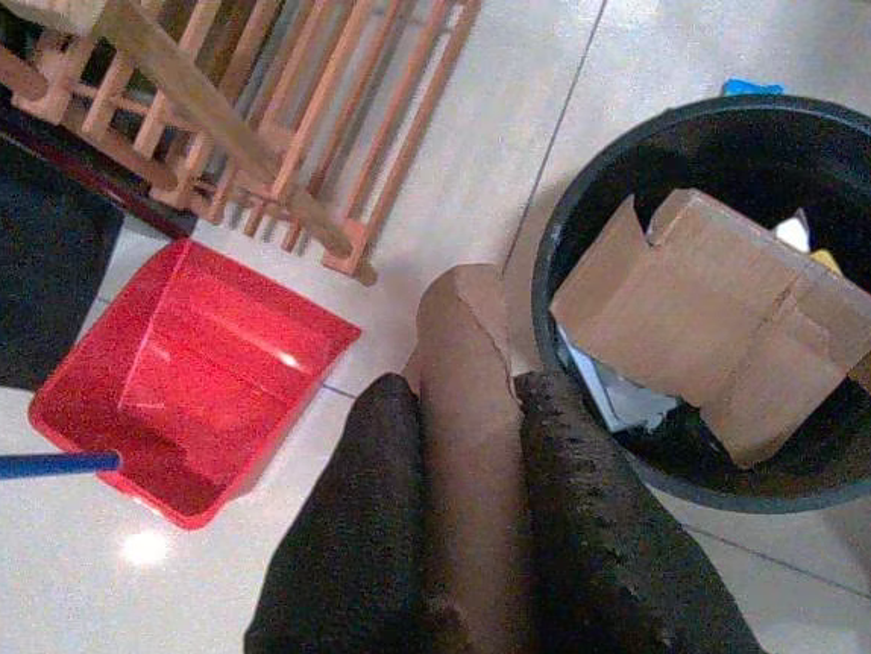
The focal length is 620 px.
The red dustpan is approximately 24.9 centimeters in width.
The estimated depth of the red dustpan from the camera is 72.7 centimeters.
